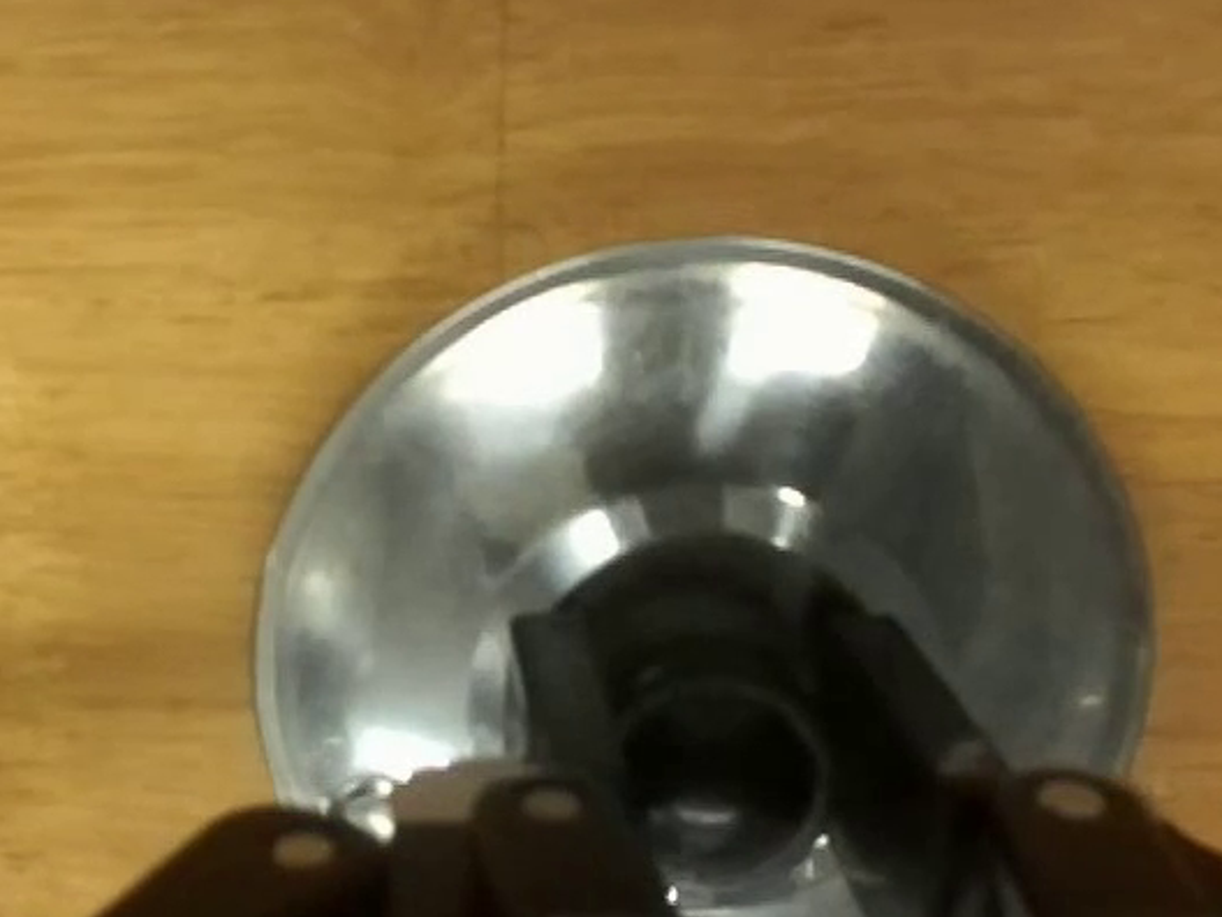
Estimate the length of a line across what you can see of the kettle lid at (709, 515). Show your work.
Physical size ~ 9.0 cm
Endpoints: (274, 541), (1122, 492)
Size in the image = sqrt((1122 - 274)**2 + (541 - 492)**2) = 849 px
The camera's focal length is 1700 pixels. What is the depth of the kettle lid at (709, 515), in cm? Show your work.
Depth = focal length * physical size / size in the image = 1700 * 9.0 / 849 = 18.0 cm
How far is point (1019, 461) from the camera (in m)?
0.175
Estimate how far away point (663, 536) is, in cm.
17.7
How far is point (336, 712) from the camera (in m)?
0.188
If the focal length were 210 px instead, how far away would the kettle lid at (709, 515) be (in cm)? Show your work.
Depth = focal length * physical size / size in the image = 210 * 9.0 / 849 = 2.2 cm
